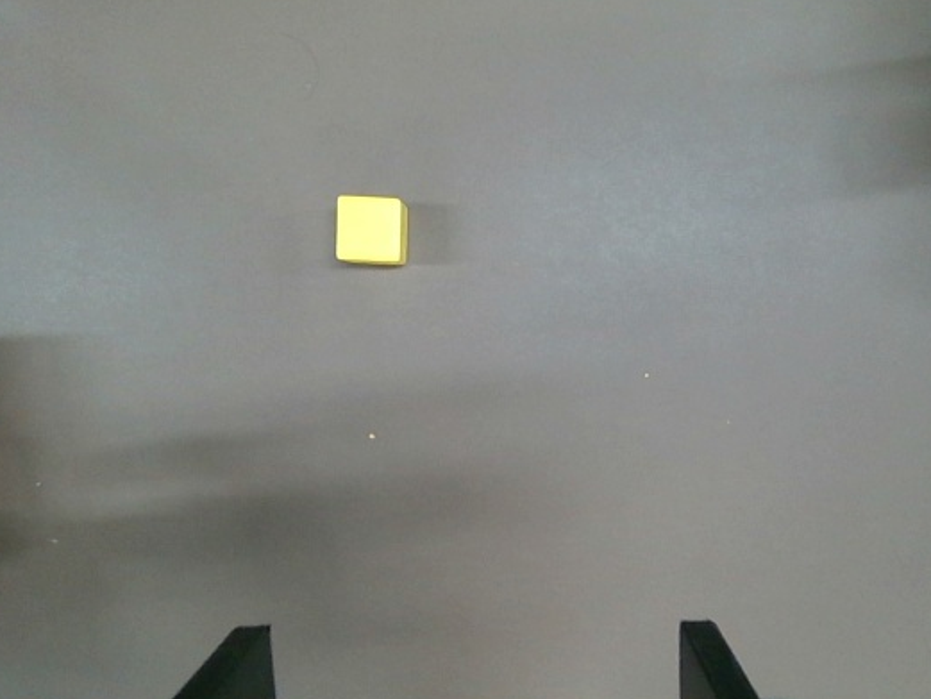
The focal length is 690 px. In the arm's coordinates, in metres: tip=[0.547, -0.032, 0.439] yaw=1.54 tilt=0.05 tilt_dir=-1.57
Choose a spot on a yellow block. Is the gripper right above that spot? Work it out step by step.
Yellow block: pixel (369, 220)
Spot straight below the gripper: (531, 392)
Error right in the picture ≈ -0.124 m
Error up in the picture ≈ 0.143 m
Picture right, in the arm's axes = (cos(yaw), sin(yaw)) = (cos(1.54), sin(1.54)) = (0.031, 1.000)
Picture up, in the arm's axes = (-sin(yaw), cos(yaw)) = (-1.000, 0.031)
Move = error right · picture right + error up · picture up = -0.124 · (0.031, 1.000) + 0.143 · (-1.000, 0.031) = (-0.147, -0.120) m
Target = tip + move = (0.547, -0.032) + (-0.147, -0.120) = (0.400, -0.152) m
Length of the move = √((-0.147)² + (-0.120)²) = 0.190 m
Lined up (within 0.02 m)? 0.190 ≥ 0.02, so no
